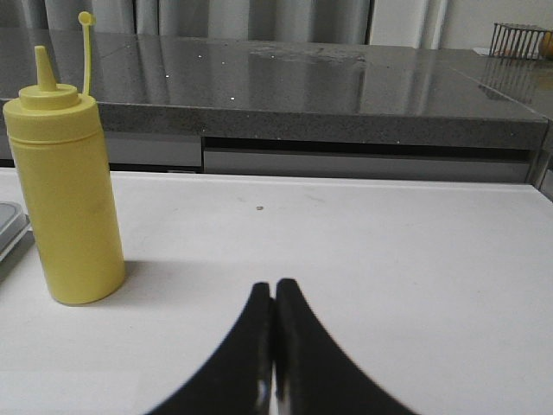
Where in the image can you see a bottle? (68,185)
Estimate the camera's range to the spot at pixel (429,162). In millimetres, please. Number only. 592
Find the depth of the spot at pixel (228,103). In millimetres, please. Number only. 565
